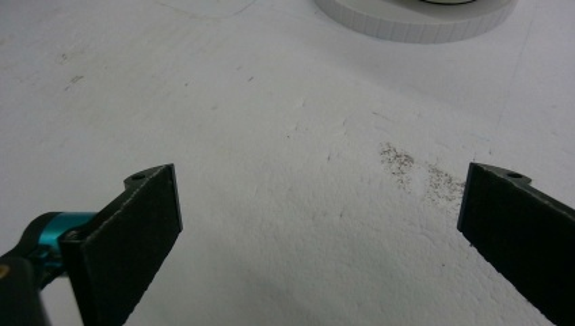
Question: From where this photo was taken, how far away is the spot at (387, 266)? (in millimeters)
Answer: 131

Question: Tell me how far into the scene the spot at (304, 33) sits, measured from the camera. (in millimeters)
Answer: 223

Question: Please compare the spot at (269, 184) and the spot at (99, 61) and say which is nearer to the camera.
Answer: spot at (269, 184)

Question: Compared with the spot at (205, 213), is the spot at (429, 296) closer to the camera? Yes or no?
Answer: yes

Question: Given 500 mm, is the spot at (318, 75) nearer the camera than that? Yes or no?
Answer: yes

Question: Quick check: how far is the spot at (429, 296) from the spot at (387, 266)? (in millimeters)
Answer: 20

